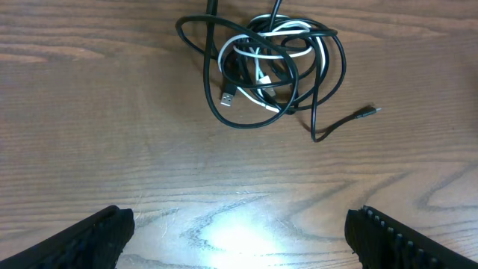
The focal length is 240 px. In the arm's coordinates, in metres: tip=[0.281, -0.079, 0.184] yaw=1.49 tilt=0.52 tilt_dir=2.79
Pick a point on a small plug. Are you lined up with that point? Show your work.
Small plug: at (369, 110)
Spot straight below the gripper: (215, 170)
Offset right in the picture ≈ 0.194 m
Offset up in the picture ≈ 0.075 m
Picture right, in the arm's axes = (cos(yaw), sin(yaw)) = (cos(1.49), sin(1.49)) = (0.081, 0.997)
Picture up, in the arm's axes = (-sin(yaw), cos(yaw)) = (-0.997, 0.081)
Move = offset right × picture right + offset up × picture up = 0.194 × (0.081, 0.997) + 0.075 × (-0.997, 0.081) = (-0.059, 0.199) m
New position = tip + move = (0.281, -0.079) + (-0.059, 0.199) = (0.222, 0.120) m
Distance to move = √((-0.059)² + 0.199²) = 0.208 m
Lined up (within 0.02 m)? 0.208 ≥ 0.02, so no
